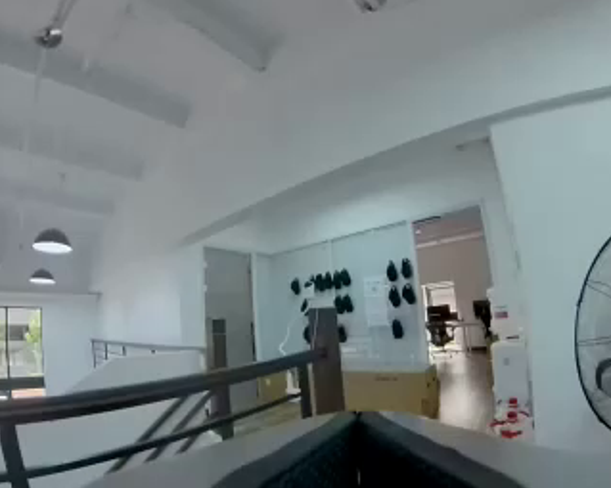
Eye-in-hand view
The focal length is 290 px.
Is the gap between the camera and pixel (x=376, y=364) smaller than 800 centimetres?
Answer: Yes
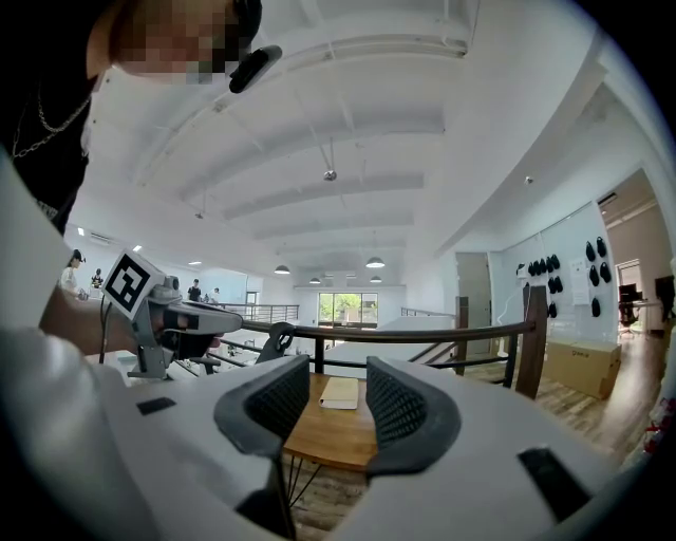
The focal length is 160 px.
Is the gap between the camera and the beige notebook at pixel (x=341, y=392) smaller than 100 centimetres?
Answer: Yes
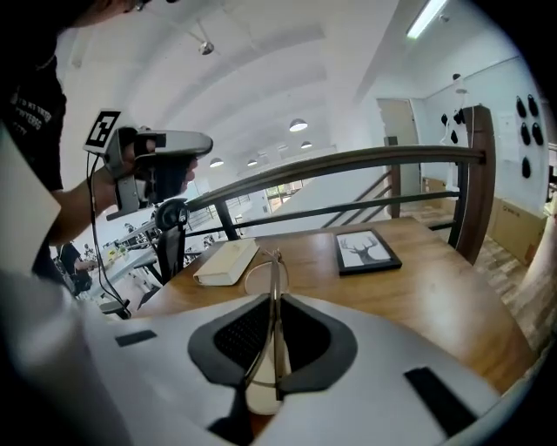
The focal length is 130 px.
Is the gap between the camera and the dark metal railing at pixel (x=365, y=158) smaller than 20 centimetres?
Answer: No
